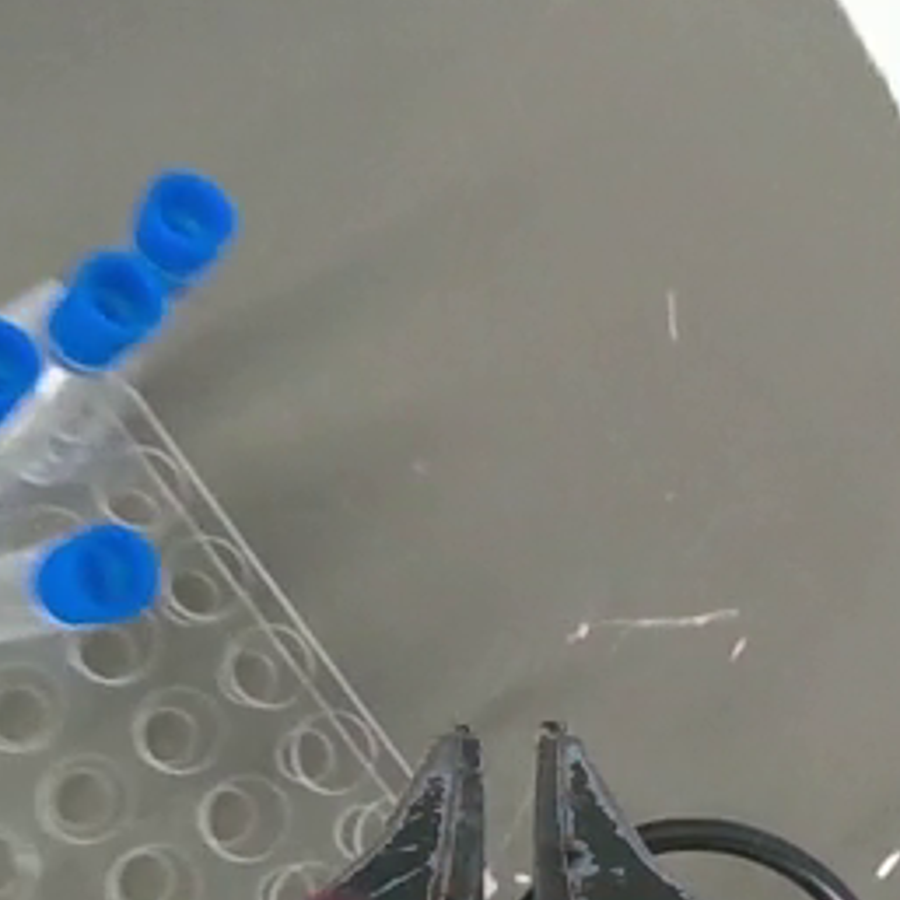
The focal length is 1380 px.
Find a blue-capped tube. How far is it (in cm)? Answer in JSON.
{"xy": [89, 583], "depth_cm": 18.2}
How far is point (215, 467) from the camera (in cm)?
27.3
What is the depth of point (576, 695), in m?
0.294
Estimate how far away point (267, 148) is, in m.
0.288
